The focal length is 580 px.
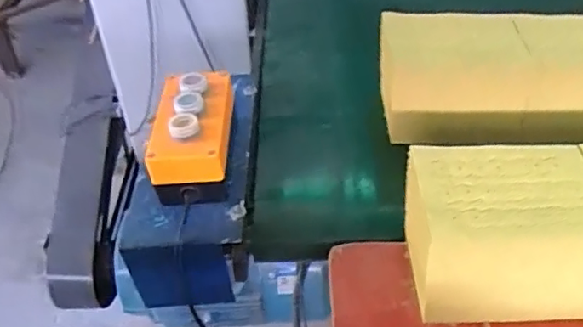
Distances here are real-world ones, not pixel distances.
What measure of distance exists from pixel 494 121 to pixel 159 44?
734 mm

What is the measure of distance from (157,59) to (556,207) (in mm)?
930

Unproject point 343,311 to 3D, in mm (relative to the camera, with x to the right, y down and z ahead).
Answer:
(49, 140, 538)

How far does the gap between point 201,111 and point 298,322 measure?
2.453ft

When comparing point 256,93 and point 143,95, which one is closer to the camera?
point 256,93

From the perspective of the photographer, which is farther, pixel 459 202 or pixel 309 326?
pixel 309 326

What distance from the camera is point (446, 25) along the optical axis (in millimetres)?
699

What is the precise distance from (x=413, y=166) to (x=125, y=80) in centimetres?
90.4

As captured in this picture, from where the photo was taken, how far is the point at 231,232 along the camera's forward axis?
0.574 metres

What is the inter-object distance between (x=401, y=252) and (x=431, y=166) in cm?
11.0

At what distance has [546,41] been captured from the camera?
681mm

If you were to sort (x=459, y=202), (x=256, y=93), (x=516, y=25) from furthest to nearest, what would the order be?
1. (x=256, y=93)
2. (x=516, y=25)
3. (x=459, y=202)

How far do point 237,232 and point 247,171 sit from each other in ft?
0.335

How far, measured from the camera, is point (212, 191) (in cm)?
62.5

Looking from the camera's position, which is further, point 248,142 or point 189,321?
point 189,321

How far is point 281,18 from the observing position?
1.054 metres

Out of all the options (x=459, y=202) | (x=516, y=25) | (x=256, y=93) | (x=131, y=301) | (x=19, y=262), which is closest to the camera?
(x=459, y=202)

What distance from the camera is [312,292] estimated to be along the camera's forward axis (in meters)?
1.203

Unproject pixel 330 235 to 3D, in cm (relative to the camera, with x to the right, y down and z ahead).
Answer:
(4.2, 7.7, 60.7)

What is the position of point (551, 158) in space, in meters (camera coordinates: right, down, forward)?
(0.239, -0.005, 0.513)

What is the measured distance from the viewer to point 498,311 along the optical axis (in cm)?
50.0

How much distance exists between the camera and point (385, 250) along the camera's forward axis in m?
0.586

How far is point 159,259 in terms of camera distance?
1.929ft
